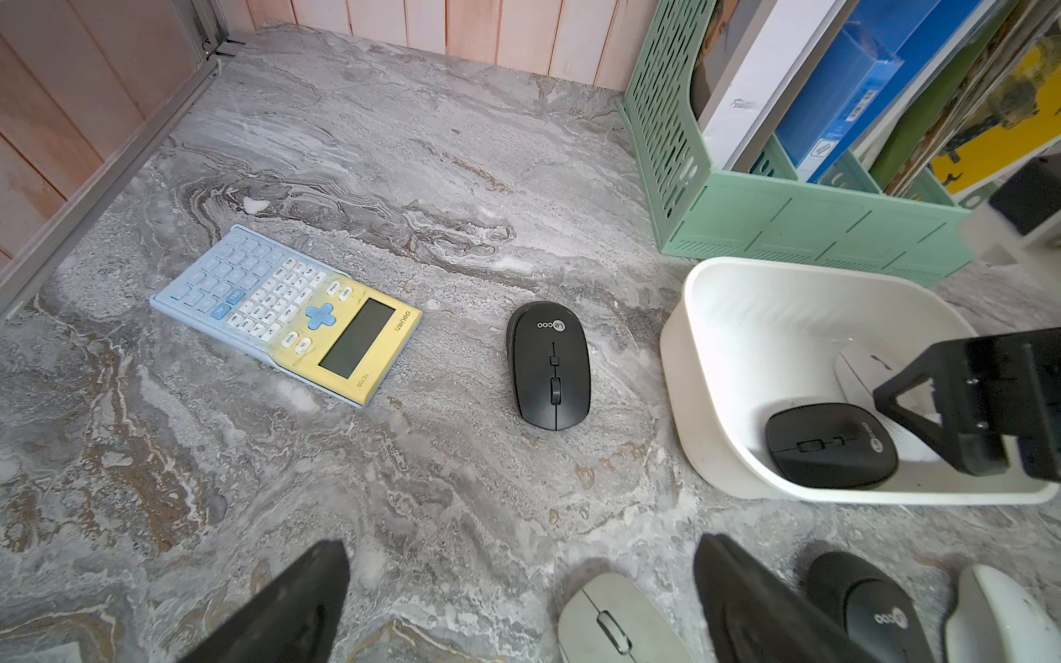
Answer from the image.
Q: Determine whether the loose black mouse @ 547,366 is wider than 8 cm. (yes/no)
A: No.
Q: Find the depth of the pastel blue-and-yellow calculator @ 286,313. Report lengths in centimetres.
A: 25.7 cm.
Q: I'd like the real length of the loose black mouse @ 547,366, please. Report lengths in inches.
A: 3.5 in.
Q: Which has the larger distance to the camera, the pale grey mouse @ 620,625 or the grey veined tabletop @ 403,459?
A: The grey veined tabletop.
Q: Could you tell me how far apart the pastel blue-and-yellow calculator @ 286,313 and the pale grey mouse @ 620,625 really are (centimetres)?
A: 27.1 cm.
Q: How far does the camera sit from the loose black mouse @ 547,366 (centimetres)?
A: 25.7 cm.
